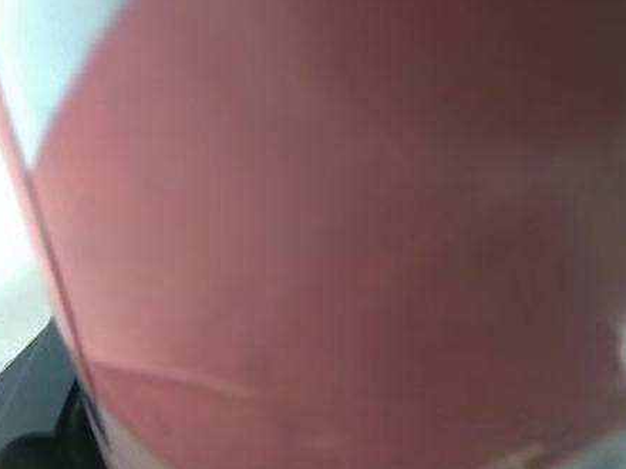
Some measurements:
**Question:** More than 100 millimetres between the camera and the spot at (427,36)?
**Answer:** No.

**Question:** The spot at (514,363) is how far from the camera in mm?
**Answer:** Approx. 62 millimetres.

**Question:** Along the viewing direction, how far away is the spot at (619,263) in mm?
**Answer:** Approx. 67 millimetres.

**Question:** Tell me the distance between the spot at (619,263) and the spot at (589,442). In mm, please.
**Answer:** Approx. 22 millimetres.

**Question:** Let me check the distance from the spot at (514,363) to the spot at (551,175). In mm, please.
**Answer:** Approx. 20 millimetres.

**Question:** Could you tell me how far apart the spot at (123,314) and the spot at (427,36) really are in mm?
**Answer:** Approx. 44 millimetres.

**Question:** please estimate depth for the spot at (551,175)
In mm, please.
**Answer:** Approx. 59 millimetres.

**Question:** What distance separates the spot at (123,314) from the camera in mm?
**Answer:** Approx. 63 millimetres.

